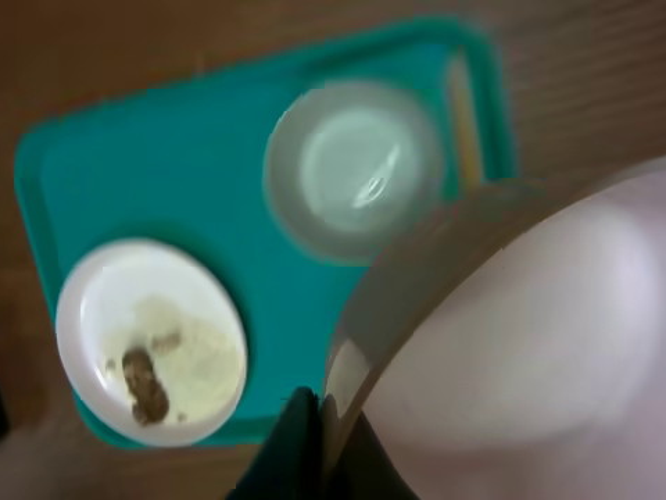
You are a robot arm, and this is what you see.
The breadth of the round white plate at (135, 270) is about 18.8 cm.
